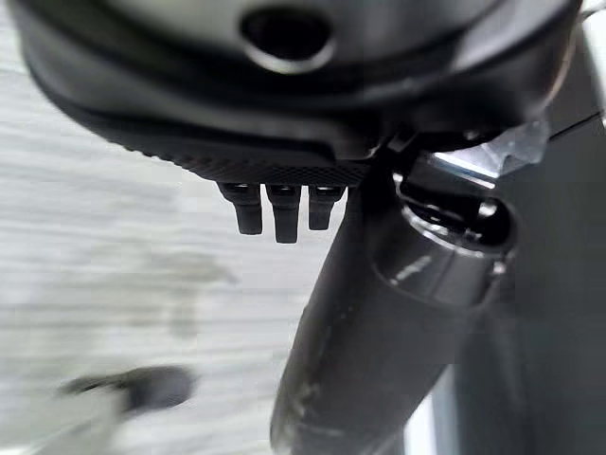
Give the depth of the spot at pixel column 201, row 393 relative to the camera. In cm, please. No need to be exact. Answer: Approximately 52cm.
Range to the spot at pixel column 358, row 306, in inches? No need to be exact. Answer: Approximately 3in.
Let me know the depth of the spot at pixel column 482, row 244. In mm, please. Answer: Approximately 63mm.
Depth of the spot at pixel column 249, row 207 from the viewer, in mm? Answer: Approximately 143mm.
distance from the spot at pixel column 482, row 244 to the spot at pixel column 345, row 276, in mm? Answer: Approximately 32mm.
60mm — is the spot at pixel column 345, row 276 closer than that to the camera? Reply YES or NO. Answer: NO.
